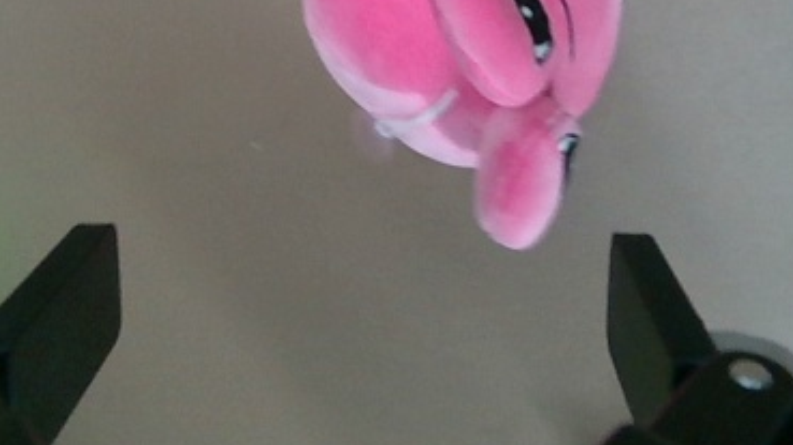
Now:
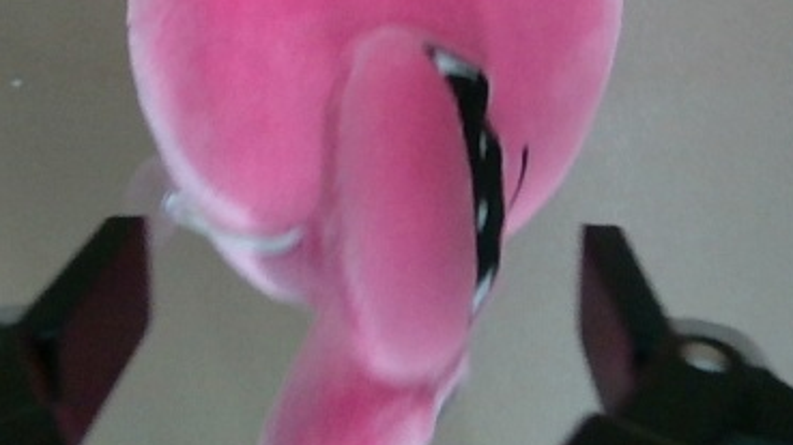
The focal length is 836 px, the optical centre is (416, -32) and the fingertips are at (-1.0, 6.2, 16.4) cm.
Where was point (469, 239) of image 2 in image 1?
[519, 19]
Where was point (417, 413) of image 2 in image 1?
[545, 141]
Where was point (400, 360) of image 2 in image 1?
[504, 80]
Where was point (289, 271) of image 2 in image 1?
[456, 120]
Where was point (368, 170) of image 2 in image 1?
out of view
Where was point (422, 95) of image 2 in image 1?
out of view
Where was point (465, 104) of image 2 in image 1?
out of view
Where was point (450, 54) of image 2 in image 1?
out of view
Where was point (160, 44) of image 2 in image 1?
[333, 27]
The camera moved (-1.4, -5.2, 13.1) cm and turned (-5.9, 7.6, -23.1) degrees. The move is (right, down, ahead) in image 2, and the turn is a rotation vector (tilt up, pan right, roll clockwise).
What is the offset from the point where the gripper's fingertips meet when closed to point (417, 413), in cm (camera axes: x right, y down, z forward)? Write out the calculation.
Match in image 1: (545, 141)
Lens distortion: small
Without the rotation = (545, 141) rotated by (5.9, -7.6, 23.1) degrees = (376, 68)
Disparity in y = 68 - 413 = -345 px
Pixels from centre = 68 - (-32) = 100 px
Depth = (focal length * move down - pixels from centre * move ahead) / disparity = (836 * (-5.2) - 100 * 13.1) / (-345) = (-4347.2 - 1310) / (-345) = -5657.2 / (-345) = 16.4 cm
Right of the camera = (x - centre x) * depth / focal length = (417 - 416) * 16.4 / 836 = 0.0 cm
Down from the camera = (y - centre y) * depth / focal length = (413 - (-32)) * 16.4 / 836 = 8.7 cm
From the fingertips = (right, down, depth) - fingertips = (0.0, 8.7, 16.4) - (-1.0, 6.2, 16.4) = (1.0, 2.5, 0.0) cm
Between the fingers? no
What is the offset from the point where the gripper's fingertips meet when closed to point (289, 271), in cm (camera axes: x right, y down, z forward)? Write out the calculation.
Match in image 1: (456, 120)
Lens distortion: small
Without the rotation = (456, 120) rotated by (5.9, -7.6, 23.1) degrees = (303, 17)
Disparity in y = 17 - 271 = -254 px
Pixels from centre = 17 - (-32) = 49 px
Depth = (focal length * move down - pixels from centre * move ahead) / disparity = (836 * (-5.2) - 49 * 13.1) / (-254) = (-4347.2 - 641.9) / (-254) = -4989.1 / (-254) = 19.6 cm
Right of the camera = (x - centre x) * depth / focal length = (289 - 416) * 19.6 / 836 = -3.0 cm
Down from the camera = (y - centre y) * depth / focal length = (271 - (-32)) * 19.6 / 836 = 7.1 cm
From the fingertips = (right, down, depth) - fingertips = (-3.0, 7.1, 19.6) - (-1.0, 6.2, 16.4) = (-2.0, 0.9, 3.2) cm
Between the fingers? no
